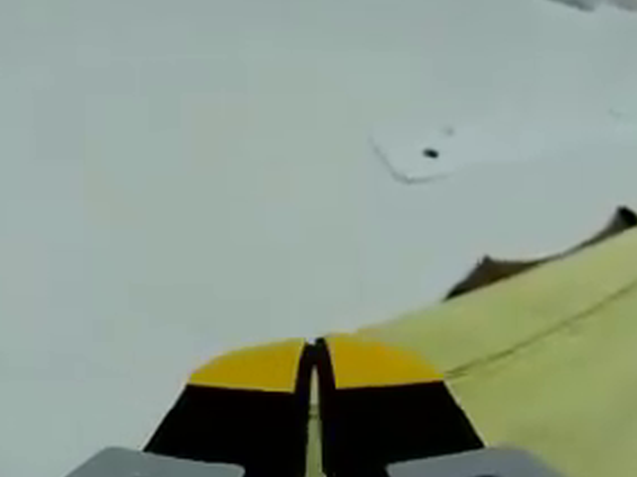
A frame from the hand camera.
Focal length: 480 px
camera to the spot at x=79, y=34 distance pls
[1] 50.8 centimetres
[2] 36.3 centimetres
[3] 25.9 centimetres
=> [2] 36.3 centimetres
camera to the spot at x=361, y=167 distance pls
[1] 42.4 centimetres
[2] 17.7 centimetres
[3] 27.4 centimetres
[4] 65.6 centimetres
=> [3] 27.4 centimetres
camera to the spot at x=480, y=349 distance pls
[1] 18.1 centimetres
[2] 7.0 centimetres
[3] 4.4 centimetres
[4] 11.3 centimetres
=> [1] 18.1 centimetres
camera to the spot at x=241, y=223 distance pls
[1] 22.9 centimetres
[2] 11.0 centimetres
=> [1] 22.9 centimetres
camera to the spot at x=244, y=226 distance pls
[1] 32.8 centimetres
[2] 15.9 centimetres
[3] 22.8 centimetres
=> [3] 22.8 centimetres
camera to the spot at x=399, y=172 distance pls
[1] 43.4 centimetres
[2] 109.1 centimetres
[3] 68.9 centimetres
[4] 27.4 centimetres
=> [4] 27.4 centimetres
